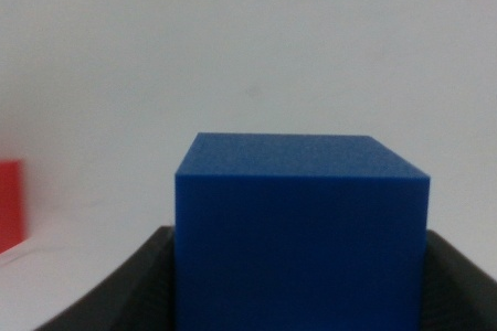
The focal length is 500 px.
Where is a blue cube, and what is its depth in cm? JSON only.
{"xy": [300, 227], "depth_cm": 10.3}
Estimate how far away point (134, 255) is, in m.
0.102
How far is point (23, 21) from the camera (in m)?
0.301
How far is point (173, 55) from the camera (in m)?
0.303
